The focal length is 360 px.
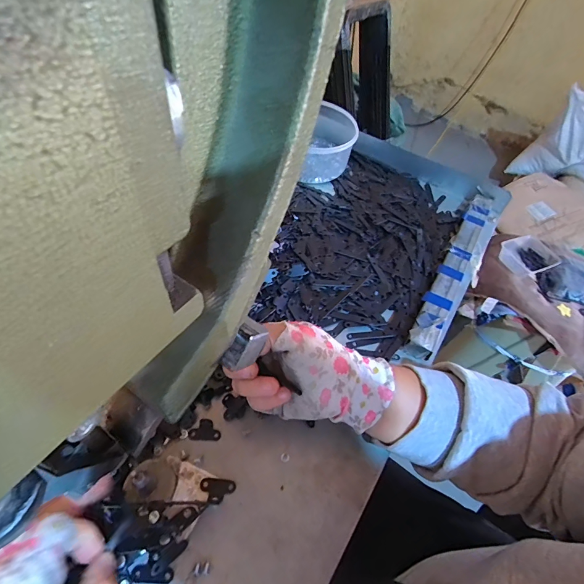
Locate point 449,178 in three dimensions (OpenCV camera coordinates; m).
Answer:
(0.268, -0.193, 0.608)

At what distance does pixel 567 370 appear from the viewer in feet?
2.917

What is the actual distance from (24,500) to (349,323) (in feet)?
1.103

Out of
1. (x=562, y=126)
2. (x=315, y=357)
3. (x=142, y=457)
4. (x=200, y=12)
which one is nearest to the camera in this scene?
(x=200, y=12)

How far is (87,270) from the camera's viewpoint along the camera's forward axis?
8.0 centimetres

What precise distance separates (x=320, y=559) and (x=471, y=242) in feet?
1.395

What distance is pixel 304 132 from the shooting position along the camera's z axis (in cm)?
12.6

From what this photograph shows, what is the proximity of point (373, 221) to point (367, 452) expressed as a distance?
0.321 m

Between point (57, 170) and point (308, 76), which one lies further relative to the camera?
point (308, 76)

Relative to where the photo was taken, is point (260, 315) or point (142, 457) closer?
point (142, 457)

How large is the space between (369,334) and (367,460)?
0.134 m

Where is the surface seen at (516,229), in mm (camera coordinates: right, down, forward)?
(1083, -302, 1718)

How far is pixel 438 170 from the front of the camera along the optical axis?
611mm

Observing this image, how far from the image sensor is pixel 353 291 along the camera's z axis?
0.434m

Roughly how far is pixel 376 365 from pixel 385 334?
10.7 cm

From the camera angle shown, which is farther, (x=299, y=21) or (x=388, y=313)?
(x=388, y=313)

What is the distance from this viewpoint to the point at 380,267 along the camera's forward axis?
468 mm

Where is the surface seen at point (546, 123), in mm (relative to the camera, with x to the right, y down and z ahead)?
(1556, -1030, 2181)

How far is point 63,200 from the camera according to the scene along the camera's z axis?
0.219 feet

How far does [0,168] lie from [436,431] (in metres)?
0.316

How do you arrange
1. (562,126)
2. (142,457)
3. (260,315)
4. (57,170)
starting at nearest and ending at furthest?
(57,170), (142,457), (260,315), (562,126)

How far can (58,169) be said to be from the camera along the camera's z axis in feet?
0.208

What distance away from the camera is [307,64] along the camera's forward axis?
112 mm
